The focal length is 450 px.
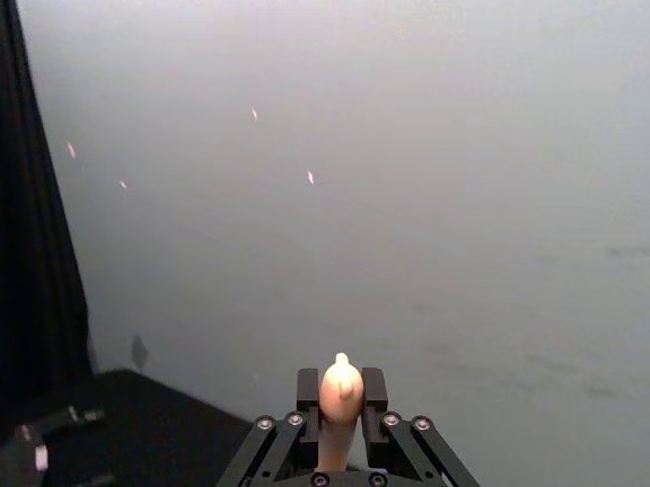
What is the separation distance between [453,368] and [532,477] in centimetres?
11.9

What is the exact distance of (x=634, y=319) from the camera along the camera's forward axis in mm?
342

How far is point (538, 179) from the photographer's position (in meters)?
0.364

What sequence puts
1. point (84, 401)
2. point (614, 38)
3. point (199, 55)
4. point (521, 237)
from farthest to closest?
1. point (84, 401)
2. point (199, 55)
3. point (521, 237)
4. point (614, 38)

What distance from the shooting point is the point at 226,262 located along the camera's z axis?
2.074 ft

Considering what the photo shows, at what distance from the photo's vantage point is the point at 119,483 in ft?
1.826

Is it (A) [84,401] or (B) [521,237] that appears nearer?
(B) [521,237]

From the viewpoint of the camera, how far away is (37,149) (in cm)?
90.6

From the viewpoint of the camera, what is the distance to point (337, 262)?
0.509 metres

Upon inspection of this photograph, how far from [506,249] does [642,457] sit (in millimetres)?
195

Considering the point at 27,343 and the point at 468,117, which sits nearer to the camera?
the point at 468,117

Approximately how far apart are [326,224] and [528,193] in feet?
0.716

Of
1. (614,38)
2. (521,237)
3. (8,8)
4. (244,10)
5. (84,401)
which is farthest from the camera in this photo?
(8,8)

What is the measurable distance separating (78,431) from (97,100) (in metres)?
0.569

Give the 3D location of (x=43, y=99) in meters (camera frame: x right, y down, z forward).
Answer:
(-0.578, -0.296, 0.896)

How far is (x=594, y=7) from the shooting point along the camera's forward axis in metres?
0.319

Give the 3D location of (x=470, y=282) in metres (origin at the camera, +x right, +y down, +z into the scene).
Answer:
(0.136, 0.036, 0.417)

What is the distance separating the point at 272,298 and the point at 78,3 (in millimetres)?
621

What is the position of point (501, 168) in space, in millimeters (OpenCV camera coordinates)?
(151, -64, 380)

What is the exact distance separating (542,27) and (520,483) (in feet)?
1.330

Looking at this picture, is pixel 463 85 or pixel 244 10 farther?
pixel 244 10

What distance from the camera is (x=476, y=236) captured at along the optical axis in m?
0.405

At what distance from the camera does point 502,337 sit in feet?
1.340
